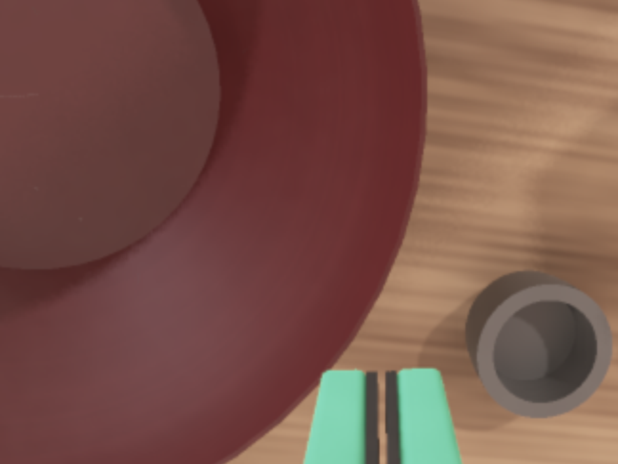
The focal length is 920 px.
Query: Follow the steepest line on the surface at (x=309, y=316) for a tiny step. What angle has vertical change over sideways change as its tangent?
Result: 59°
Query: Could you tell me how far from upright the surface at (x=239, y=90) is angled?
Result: 43°
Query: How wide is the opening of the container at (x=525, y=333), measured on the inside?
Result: 28 mm
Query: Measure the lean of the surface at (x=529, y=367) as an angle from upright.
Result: 90°
